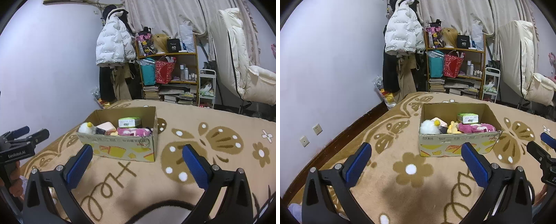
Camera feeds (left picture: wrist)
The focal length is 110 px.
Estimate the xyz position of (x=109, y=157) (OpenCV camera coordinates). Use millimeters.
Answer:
(-93, 142, 322)

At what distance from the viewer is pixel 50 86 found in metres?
0.871

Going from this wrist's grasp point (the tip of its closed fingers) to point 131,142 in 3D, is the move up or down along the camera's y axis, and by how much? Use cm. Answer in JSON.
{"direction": "down", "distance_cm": 3.1}

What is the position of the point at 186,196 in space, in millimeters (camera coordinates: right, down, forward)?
(114, 193, 174)

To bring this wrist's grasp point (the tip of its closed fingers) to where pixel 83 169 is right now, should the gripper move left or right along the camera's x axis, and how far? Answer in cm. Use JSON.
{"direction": "left", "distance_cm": 5.0}

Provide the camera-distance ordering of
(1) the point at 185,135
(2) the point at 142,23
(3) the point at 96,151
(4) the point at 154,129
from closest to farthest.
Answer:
(4) the point at 154,129
(3) the point at 96,151
(1) the point at 185,135
(2) the point at 142,23

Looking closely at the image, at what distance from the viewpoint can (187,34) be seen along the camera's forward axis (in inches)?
30.56

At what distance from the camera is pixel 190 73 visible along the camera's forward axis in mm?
1115

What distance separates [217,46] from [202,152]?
1044 mm

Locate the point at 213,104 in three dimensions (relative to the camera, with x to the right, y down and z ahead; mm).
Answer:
(823, -104, 935)

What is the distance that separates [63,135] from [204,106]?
4.539ft

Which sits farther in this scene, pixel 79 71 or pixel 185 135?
pixel 79 71

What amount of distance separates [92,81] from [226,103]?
1843mm

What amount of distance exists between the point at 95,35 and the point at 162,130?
159.9 cm

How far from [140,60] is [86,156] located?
1.235 m

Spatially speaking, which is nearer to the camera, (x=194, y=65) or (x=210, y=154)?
(x=210, y=154)

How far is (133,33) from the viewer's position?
1117 mm

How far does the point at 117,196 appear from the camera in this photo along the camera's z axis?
0.674ft

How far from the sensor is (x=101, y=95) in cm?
128.4

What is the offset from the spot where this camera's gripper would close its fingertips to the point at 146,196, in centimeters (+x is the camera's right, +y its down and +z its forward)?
(2.0, 16.1, 6.9)

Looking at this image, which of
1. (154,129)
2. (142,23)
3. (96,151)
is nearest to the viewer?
(154,129)

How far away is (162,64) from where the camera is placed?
0.996 metres

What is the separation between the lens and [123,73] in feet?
4.104

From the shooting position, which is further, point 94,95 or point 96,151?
point 94,95

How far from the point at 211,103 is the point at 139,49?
3.695ft

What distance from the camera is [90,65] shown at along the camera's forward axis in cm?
123.1

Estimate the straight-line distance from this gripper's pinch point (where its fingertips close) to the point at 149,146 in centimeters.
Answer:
13.2
